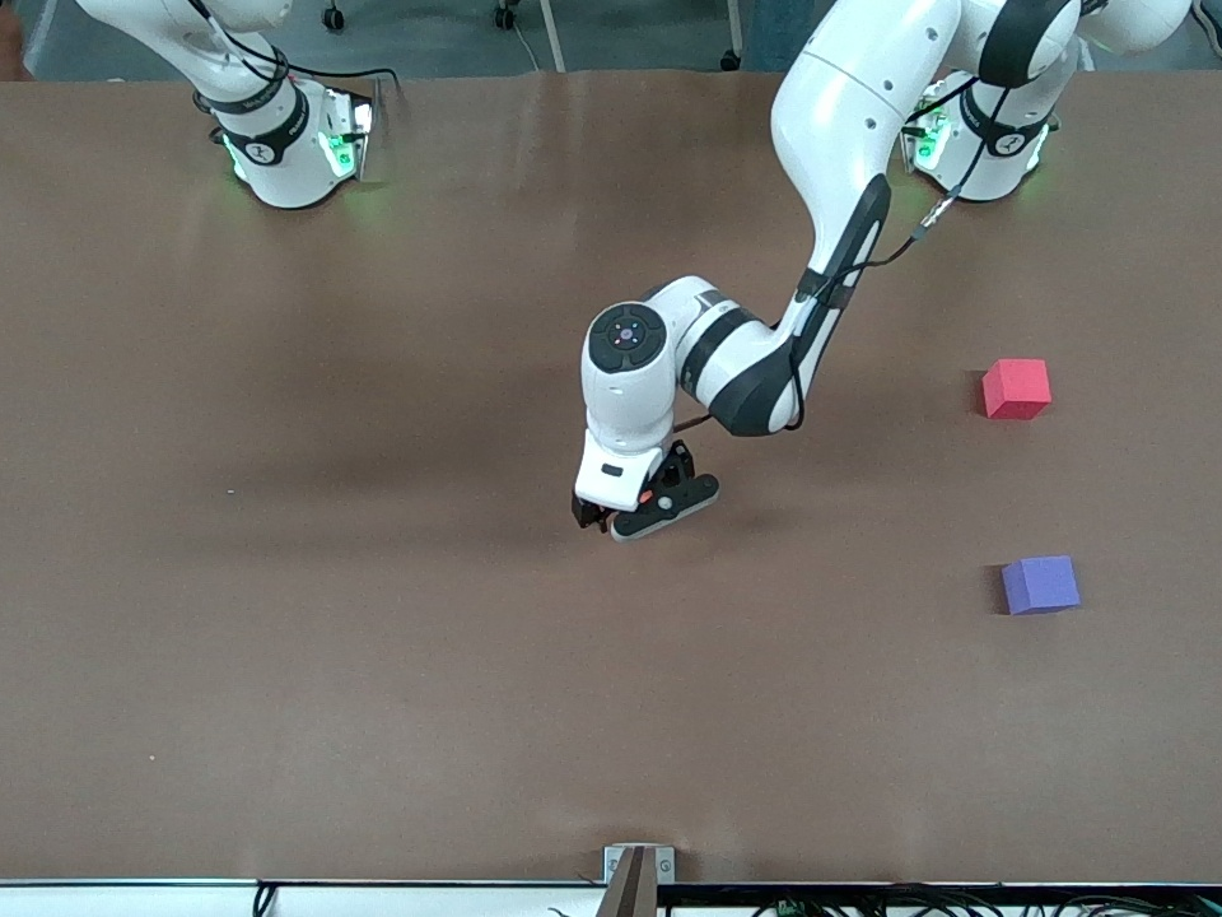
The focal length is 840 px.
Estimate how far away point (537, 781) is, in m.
0.999
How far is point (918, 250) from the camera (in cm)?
125.0
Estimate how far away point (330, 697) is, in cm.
103.5
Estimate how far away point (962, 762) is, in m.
0.998
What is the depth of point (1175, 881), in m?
0.948
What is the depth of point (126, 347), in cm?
121.0
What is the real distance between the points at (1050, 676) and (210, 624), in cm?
105.5
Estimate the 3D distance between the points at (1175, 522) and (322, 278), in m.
1.233
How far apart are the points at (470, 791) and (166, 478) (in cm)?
59.4
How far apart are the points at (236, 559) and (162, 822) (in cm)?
31.8
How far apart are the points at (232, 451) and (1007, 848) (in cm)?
109.9
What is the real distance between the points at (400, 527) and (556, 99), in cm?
73.1
